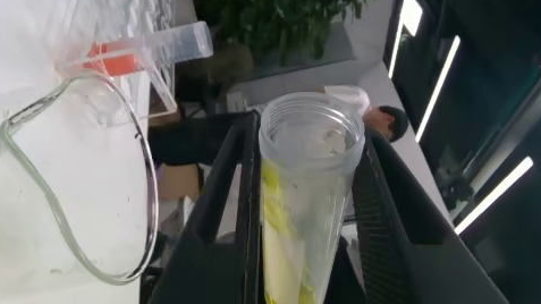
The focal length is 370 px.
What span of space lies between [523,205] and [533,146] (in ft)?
2.498

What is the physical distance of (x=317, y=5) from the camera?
3029 mm

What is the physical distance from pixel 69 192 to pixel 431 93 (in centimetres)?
560.2

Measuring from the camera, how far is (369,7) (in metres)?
3.717

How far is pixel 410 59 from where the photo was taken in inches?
223.17

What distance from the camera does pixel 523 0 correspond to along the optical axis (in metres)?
3.687

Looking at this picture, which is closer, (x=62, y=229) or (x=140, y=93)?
(x=62, y=229)

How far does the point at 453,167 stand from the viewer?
16.723ft

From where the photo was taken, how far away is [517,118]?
148.85 inches

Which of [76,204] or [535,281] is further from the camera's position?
[535,281]

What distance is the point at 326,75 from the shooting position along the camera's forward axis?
3403mm

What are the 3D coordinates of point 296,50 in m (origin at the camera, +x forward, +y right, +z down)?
(3.202, 0.229, -0.885)

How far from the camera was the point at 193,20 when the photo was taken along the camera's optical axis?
9.456ft

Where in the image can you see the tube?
(302, 202)

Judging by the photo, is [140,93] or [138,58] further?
[140,93]

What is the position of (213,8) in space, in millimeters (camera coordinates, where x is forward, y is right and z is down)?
(2792, -430, -1090)

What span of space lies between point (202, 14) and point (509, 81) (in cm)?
341.8

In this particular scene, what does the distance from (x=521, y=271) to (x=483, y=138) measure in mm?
1852
